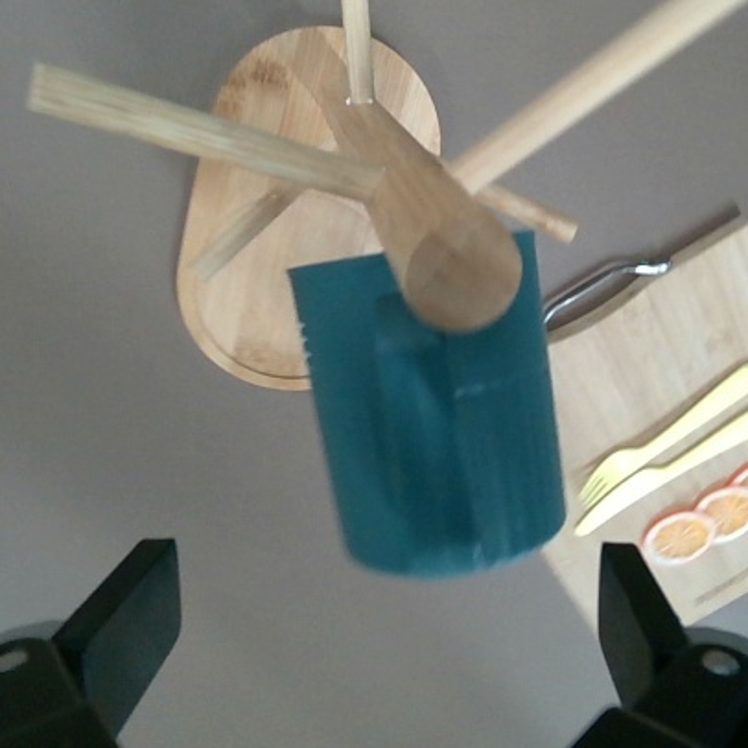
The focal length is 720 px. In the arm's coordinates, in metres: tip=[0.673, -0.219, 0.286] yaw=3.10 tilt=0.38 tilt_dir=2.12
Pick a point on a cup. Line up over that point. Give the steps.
Cup: pixel (432, 417)
Going straight down, the gripper lands at: (375, 529)
Error right in the image ≈ 0.015 m
Error up in the image ≈ 0.035 m
Image right, in the arm's axes = (cos(yaw), sin(yaw)) = (cos(3.10), sin(3.10)) = (-0.999, 0.042)
Image up, in the arm's axes = (-sin(yaw), cos(yaw)) = (-0.042, -0.999)
Move = error right × image right + error up × image up = 0.015 × (-0.999, 0.042) + 0.035 × (-0.042, -0.999) = (-0.016, -0.034) m
New position = tip + move = (0.673, -0.219) + (-0.016, -0.034) = (0.657, -0.253) m
Distance to move = √((-0.016)² + (-0.034)²) = 0.038 m
Already lined up (within 0.02 m)? 0.038 ≥ 0.02, so no
